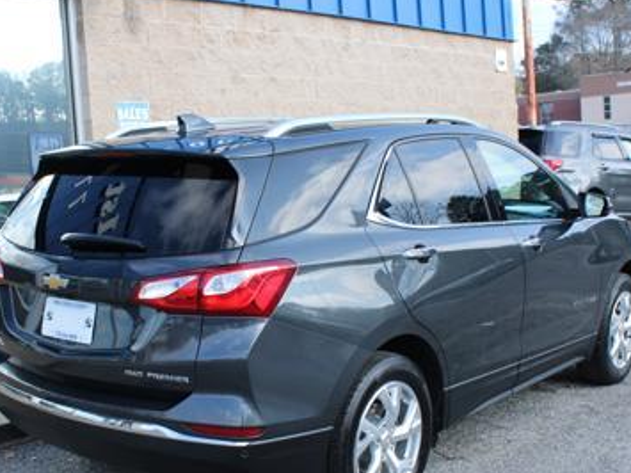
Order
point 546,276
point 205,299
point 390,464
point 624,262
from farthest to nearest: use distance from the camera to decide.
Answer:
point 624,262, point 546,276, point 390,464, point 205,299

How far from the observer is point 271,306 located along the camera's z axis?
3.49 metres

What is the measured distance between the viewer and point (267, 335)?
3464mm

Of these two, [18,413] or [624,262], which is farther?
[624,262]

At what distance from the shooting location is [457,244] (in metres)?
4.53

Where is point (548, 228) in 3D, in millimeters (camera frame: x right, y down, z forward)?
(1332, -43, 5385)

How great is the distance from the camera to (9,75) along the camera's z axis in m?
7.82

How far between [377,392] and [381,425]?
181mm

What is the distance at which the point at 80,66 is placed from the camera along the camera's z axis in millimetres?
8155

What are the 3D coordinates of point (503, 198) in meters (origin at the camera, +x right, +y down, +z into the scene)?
(1.03, -0.21, 5.16)

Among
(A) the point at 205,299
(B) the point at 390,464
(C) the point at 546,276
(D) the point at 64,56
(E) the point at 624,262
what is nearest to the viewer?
(A) the point at 205,299

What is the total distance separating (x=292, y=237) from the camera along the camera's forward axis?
3.68 m

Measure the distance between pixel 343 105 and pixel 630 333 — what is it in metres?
5.17

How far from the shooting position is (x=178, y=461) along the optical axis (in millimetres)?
3461

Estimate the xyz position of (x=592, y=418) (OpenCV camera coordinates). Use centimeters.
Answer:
(166, 109, 558)

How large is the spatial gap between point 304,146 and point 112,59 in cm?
485

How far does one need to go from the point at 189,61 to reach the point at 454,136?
4.61 m

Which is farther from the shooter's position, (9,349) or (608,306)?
(608,306)

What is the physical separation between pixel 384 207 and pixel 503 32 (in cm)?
988

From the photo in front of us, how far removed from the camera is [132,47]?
844cm

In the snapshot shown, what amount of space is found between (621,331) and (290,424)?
3.51 meters

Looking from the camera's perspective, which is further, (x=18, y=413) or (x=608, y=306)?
(x=608, y=306)

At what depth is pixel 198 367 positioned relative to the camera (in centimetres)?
340
